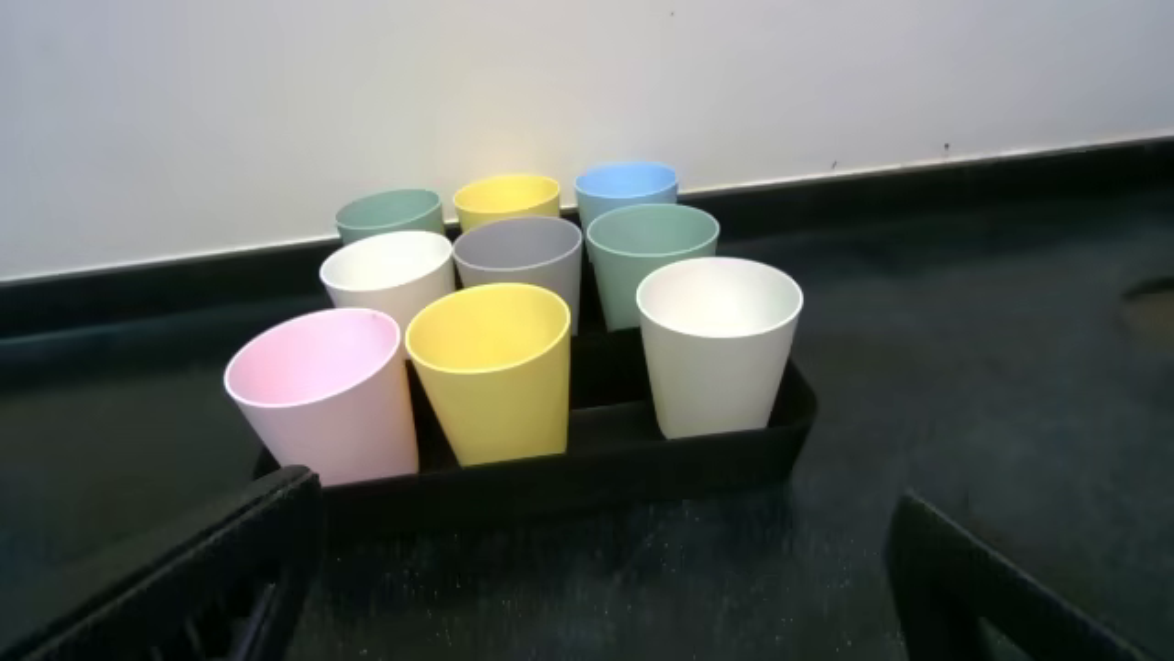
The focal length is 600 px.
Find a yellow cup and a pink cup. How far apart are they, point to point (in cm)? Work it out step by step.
Yellow cup: pixel (490, 333), depth ≈ 30.3 cm
Pink cup: pixel (316, 379), depth ≈ 29.8 cm
Difference in the image plane ≈ 9.0 cm
Depth difference = 30.3 − 29.8 = 0.5 cm
Distance = √(difference in the image plane² + depth difference²) = √(9.0² + 0.5²) = 9.0 cm
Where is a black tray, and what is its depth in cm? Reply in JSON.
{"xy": [620, 467], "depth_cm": 27.4}
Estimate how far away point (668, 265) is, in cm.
30.8
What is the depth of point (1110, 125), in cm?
51.2
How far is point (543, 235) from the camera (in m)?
0.384
